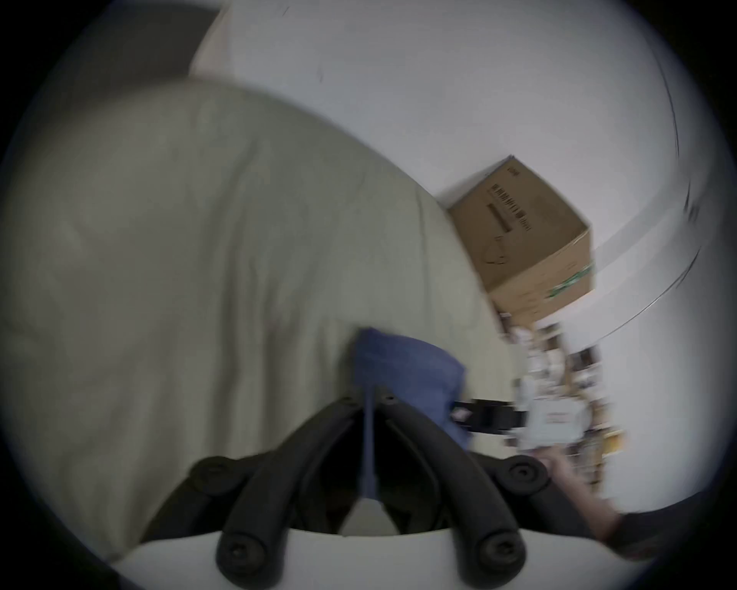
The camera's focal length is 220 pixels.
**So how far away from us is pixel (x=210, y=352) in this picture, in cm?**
12.9 centimeters

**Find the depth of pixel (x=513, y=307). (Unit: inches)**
33.3 inches

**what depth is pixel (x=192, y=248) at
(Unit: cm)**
15.0 centimeters

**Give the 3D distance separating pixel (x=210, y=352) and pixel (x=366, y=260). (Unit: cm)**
24.0 centimeters

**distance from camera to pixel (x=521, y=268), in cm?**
67.7 centimeters

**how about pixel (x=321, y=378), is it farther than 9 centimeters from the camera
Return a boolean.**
True

